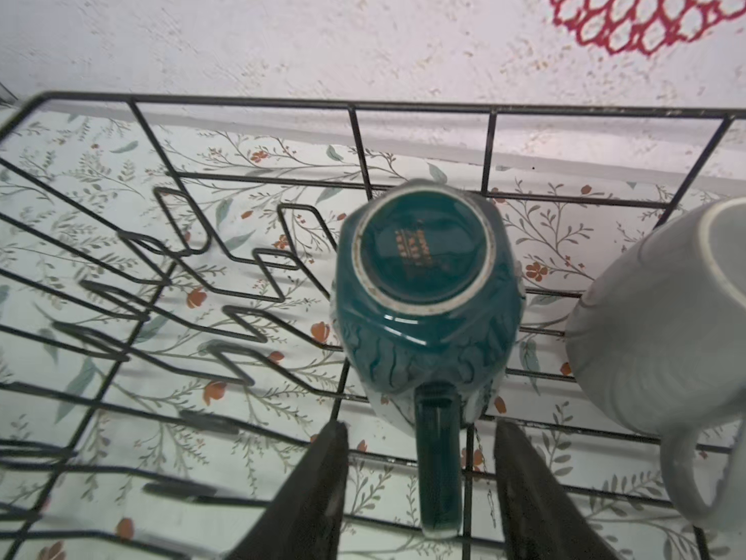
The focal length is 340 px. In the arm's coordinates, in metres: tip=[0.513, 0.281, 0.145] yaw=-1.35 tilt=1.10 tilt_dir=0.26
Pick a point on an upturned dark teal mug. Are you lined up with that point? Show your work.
Upturned dark teal mug: at (422, 319)
Where the gripper would land if lowered vertically: (425, 448)
Gap right in the image ≈ 0.000 m
Gap up in the image ≈ 0.028 m
Image right, in the arm's axes = (cos(yaw), sin(yaw)) = (cos(-1.35), sin(-1.35)) = (0.219, -0.976)
Image up, in the arm's axes = (-sin(yaw), cos(yaw)) = (0.976, 0.219)
Move = gap right × image right + gap up × image up = 0.000 × (0.219, -0.976) + 0.028 × (0.976, 0.219) = (0.027, 0.006) m
Target = tip + move = (0.513, 0.281) + (0.027, 0.006) = (0.540, 0.287) m
Distance to move = √(0.027² + 0.006²) = 0.028 m
Lined up (within 0.02 m)? 0.028 ≥ 0.02, so no
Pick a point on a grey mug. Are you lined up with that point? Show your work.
Grey mug: at (703, 329)
Where the gripper would land if lowered vertically: (425, 448)
Gap right in the image ≈ 0.097 m
Gap up in the image ≈ 0.034 m
Image right, in the arm's axes = (cos(yaw), sin(yaw)) = (cos(-1.35), sin(-1.35)) = (0.219, -0.976)
Image up, in the arm's axes = (-sin(yaw), cos(yaw)) = (0.976, 0.219)
Move = gap right × image right + gap up × image up = 0.097 × (0.219, -0.976) + 0.034 × (0.976, 0.219) = (0.054, -0.087) m
Target = tip + move = (0.513, 0.281) + (0.054, -0.087) = (0.567, 0.194) m
Distance to move = √(0.054² + (-0.087)²) = 0.102 m
Lined up (within 0.02 m)? 0.102 ≥ 0.02, so no
